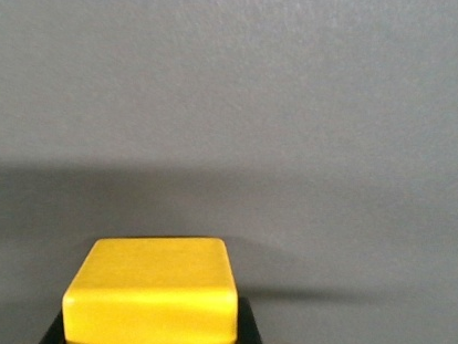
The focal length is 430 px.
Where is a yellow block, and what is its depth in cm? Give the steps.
Location: (149, 304)
Edges: (66, 337), (235, 337)
Span in the image = 235 − 66 = 169 px
Actual span ≈ 4.6 cm
Distance = focal length × actual span ÷ span in the image = 430 × 4.6 ÷ 169 = 11.7 cm
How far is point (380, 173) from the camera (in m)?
0.17
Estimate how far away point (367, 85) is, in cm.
16.6
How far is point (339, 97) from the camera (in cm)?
16.7
